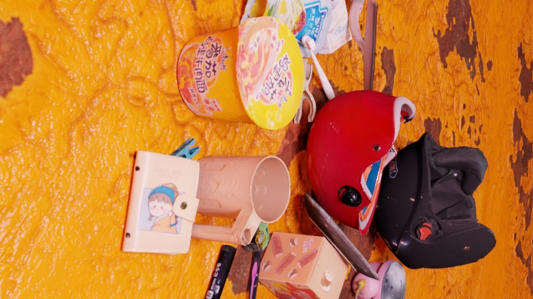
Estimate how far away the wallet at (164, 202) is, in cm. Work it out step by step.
Endpoints: (169, 155), (156, 253)
Actual span: about 11.6 cm
Apparent span = sqrt((169 - 156)^2 + (253 - 155)^2) = 99 px
Focal length: about 650 px
Distance from the camera = focal length * actual span / apparent span = 650 * 11.6 / 99 = 76.2 cm
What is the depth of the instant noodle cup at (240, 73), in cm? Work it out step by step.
Endpoints: (176, 73), (304, 73)
Actual span: about 16.0 cm
Apparent span = 304 - 176 = 128 px
Distance from the camera = focal length * actual span / apparent span = 650 * 16.0 / 128 = 81.2 cm
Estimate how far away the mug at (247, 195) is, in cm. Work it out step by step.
Endpoints: (196, 195), (290, 195)
Actual span: about 11.6 cm
Apparent span = 290 - 196 = 94 px
Distance from the camera = focal length * actual span / apparent span = 650 * 11.6 / 94 = 80.2 cm
